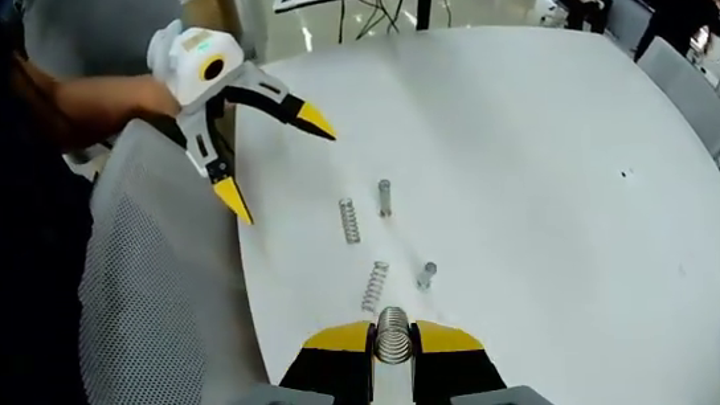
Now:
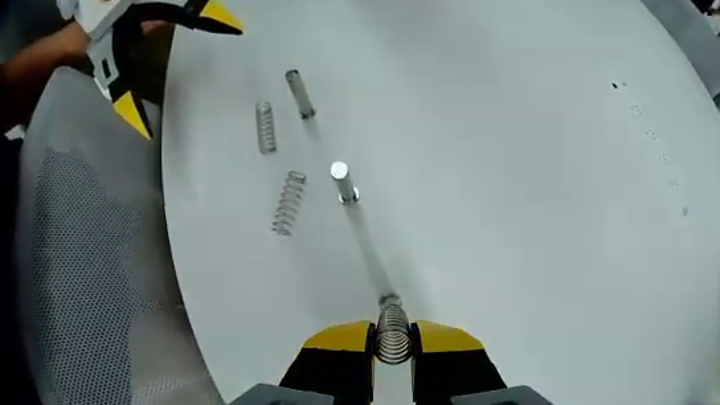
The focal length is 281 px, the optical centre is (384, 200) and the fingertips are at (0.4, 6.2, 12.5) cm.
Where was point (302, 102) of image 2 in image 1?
[383, 204]
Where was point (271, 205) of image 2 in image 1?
[360, 289]
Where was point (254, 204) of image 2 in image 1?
[343, 287]
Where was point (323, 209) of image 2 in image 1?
[402, 293]
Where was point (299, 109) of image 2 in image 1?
[380, 208]
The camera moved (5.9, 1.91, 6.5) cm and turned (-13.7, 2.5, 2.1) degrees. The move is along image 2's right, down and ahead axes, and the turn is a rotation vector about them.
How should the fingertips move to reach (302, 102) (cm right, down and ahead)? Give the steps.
Match in image 1: (383, 204)
Lens distortion: too large to triangulate
Depth by eye ≈ 22.6 cm
Right of the camera ≈ -7.1 cm
Down from the camera ≈ -8.5 cm
Offset = (right, down, depth) - fingertips = (-7.1, -8.5, 22.6) - (0.4, 6.2, 12.5) = (-7.5, -14.7, 10.1) cm
Is that point where the fingertips would close? no
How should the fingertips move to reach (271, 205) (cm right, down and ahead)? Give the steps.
Match in image 1: (360, 289)
Lens distortion: small
Corrected for the turn = (360, 289) rotated by (13.7, -2.5, -2.1) degrees = (351, 220)
Disparity in x = 351 - 271 = 80 px
Pixels from centre = 351 - 384 = -33 px
Depth = (focal length · move right - pixels from centre · move ahead) / disparity = (281 · 5.9 - (-33) · 6.5) / 80 = (1657.9 - (-214.5)) / 80 = 1872.4 / 80 = 23.4 cm
Right of the camera ≈ -9.9 cm
Down from the camera ≈ 0.5 cm
Offset = (right, down, depth) - fingertips = (-9.9, 0.5, 23.4) - (0.4, 6.2, 12.5) = (-10.3, -5.7, 10.9) cm
Is that point where the fingertips would close? no
